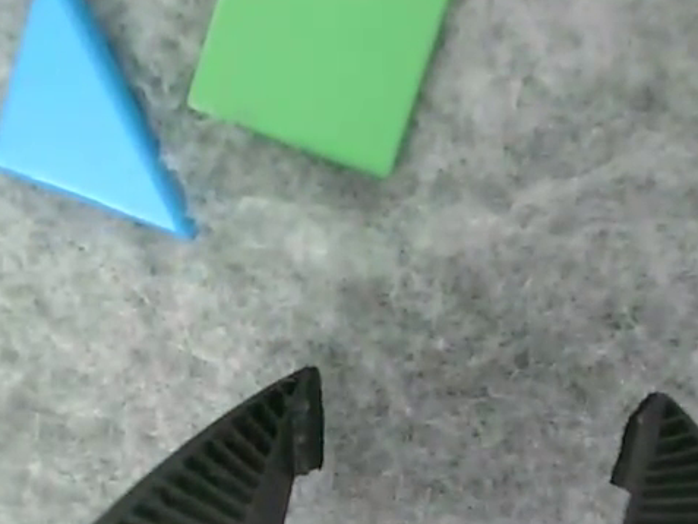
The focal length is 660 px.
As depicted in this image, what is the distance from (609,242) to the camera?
12.5 centimetres

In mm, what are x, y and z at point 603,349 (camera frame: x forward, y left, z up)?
(128, -50, -17)

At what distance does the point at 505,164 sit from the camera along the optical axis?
0.401 ft

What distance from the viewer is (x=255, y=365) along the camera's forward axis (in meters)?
0.124

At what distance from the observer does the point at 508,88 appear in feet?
0.396

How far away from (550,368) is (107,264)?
0.282ft

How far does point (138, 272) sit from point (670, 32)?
107 millimetres

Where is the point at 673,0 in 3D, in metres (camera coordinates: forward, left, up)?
(0.121, -0.060, 0.048)

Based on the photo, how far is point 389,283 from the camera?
0.124 m

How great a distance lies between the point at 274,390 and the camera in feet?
0.363

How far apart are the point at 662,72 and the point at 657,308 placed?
0.045 metres

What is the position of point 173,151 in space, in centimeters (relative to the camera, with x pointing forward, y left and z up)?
(11.9, 3.1, 1.9)

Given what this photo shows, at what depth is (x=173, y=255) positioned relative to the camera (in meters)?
0.121

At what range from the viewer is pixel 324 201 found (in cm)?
12.1

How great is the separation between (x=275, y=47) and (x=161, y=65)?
0.072 ft

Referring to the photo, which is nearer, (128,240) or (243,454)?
(243,454)

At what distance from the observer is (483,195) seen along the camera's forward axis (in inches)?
4.83

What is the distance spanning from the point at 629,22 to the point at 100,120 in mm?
95

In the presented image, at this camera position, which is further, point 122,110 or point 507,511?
point 507,511

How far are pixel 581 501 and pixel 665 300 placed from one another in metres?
0.044
